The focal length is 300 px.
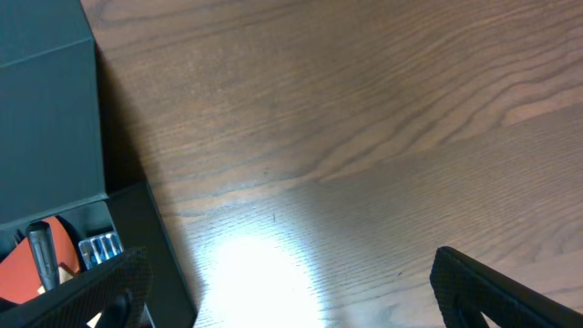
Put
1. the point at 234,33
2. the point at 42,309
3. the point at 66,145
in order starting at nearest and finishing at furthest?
the point at 42,309, the point at 66,145, the point at 234,33

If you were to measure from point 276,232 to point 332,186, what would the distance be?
0.286 feet

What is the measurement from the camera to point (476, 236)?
0.36m

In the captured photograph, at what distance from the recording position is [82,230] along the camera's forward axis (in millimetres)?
341

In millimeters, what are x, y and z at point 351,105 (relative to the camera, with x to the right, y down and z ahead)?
(71, -66, 337)

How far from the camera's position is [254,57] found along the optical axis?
0.33 metres

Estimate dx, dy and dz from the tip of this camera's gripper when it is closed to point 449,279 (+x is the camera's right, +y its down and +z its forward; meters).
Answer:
(0.046, -0.002, -0.011)

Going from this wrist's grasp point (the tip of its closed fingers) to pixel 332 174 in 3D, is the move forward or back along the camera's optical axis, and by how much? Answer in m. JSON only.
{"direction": "forward", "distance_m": 0.253}

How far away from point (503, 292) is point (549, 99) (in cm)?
39.0

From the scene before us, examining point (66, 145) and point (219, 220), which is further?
point (219, 220)

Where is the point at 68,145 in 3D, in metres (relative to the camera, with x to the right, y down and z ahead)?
(-0.210, -0.017, 0.280)

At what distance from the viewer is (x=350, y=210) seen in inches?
13.97

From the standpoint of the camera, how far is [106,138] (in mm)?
335

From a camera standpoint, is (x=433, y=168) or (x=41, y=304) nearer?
(x=41, y=304)

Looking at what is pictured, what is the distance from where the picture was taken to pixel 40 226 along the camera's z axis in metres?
0.27

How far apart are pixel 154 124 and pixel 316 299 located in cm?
28.8

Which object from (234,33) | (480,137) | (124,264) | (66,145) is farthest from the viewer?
(480,137)

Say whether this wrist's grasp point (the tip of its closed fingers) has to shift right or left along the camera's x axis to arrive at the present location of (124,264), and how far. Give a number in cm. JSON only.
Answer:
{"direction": "left", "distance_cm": 4.6}

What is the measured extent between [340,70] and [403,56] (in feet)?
0.24

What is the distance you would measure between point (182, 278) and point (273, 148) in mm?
196

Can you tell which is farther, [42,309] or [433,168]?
[433,168]

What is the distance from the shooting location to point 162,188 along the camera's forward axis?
1.132 ft

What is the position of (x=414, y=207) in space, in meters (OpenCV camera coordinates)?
(0.153, 0.054, 0.357)

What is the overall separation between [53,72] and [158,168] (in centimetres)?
14.6

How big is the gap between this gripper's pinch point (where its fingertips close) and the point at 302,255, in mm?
278

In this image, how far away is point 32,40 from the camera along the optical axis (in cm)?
31.8

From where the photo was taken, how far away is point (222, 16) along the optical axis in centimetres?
32.1
